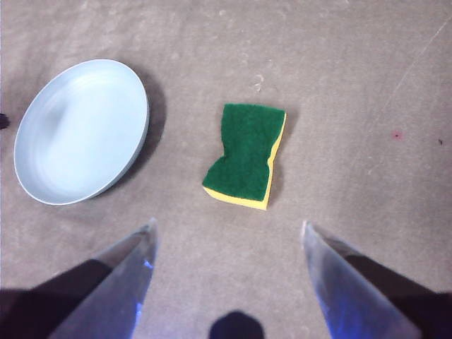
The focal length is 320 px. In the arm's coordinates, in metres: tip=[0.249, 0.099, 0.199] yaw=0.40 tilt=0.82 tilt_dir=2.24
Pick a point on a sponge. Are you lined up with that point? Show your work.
Sponge: pixel (237, 179)
Going straight down, the gripper lands at: (284, 273)
Error right in the image ≈ -0.036 m
Error up in the image ≈ 0.085 m
Image right, in the arm's axes = (cos(yaw), sin(yaw)) = (cos(0.40), sin(0.40)) = (0.921, 0.389)
Image up, in the arm's axes = (-sin(yaw), cos(yaw)) = (-0.389, 0.921)
Move = error right × image right + error up × image up = -0.036 × (0.921, 0.389) + 0.085 × (-0.389, 0.921) = (-0.066, 0.064) m
New position = tip + move = (0.249, 0.099) + (-0.066, 0.064) = (0.183, 0.163) m
Distance to move = √((-0.066)² + 0.064²) = 0.092 m
Lined up (within 0.02 m)? 0.092 ≥ 0.02, so no
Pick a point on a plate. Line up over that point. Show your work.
Plate: pixel (82, 132)
Going straight down, the gripper lands at: (284, 273)
Error right in the image ≈ -0.255 m
Error up in the image ≈ 0.182 m
Image right, in the arm's axes = (cos(yaw), sin(yaw)) = (cos(0.40), sin(0.40)) = (0.921, 0.389)
Image up, in the arm's axes = (-sin(yaw), cos(yaw)) = (-0.389, 0.921)
Move = error right × image right + error up × image up = -0.255 × (0.921, 0.389) + 0.182 × (-0.389, 0.921) = (-0.306, 0.068) m
New position = tip + move = (0.249, 0.099) + (-0.306, 0.068) = (-0.057, 0.167) m
Distance to move = √((-0.306)² + 0.068²) = 0.313 m
Lined up before moving (within 0.02 m)? 0.313 ≥ 0.02, so no
